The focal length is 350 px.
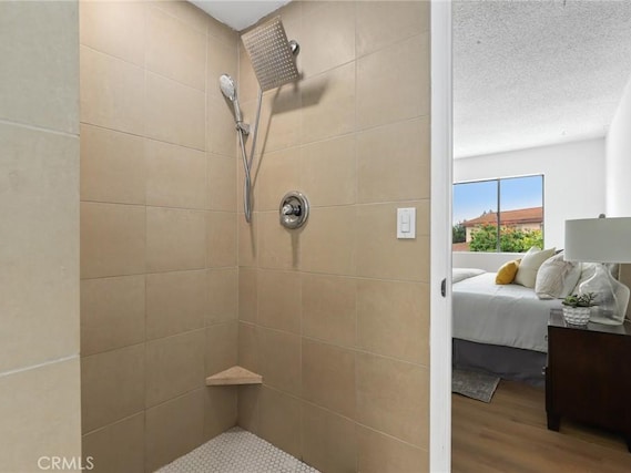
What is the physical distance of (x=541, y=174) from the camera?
5.41m

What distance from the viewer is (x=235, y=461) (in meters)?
1.63

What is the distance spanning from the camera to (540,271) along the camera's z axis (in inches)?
120

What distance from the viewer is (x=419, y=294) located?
1276 millimetres

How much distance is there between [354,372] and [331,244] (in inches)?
21.5

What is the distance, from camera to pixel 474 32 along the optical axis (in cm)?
232

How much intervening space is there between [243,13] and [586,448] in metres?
2.89

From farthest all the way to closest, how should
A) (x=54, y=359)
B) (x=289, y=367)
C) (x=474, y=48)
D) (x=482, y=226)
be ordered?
(x=482, y=226) → (x=474, y=48) → (x=289, y=367) → (x=54, y=359)

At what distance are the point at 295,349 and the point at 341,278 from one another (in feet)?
1.45

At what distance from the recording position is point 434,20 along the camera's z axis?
1223mm

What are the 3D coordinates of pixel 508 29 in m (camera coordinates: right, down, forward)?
(1.26, -1.35, 2.28)

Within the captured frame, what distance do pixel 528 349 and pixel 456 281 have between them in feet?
3.71

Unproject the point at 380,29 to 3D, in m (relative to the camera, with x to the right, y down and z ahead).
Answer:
(0.25, -0.81, 1.36)

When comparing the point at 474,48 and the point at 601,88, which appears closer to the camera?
the point at 474,48

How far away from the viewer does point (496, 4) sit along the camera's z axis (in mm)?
2040

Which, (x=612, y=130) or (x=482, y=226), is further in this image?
(x=482, y=226)

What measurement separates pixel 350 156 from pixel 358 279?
51cm

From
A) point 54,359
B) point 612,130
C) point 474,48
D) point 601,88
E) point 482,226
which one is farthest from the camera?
point 482,226

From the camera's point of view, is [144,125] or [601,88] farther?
[601,88]

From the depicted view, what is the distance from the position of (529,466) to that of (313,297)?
1387 millimetres

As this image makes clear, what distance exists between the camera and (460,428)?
206 centimetres

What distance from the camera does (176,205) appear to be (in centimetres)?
161

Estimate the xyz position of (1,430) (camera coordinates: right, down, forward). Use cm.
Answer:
(-35, 22, 38)
